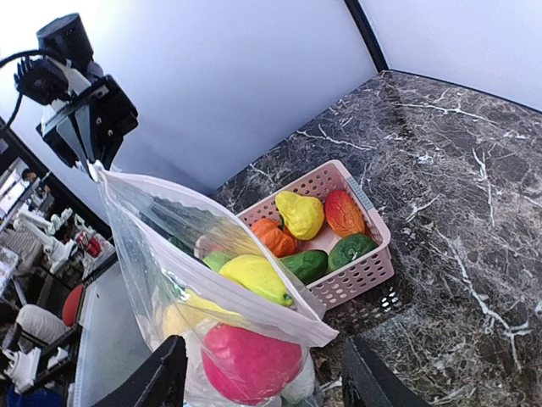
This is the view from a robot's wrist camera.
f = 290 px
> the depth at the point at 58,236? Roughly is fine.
Estimated at 1.24 metres.
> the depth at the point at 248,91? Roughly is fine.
Estimated at 0.75 metres.
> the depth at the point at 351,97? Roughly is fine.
Estimated at 0.77 metres.
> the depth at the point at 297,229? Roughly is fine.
Estimated at 0.46 metres.
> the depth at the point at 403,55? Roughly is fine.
Estimated at 0.69 metres.
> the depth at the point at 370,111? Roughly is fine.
Estimated at 0.66 metres.
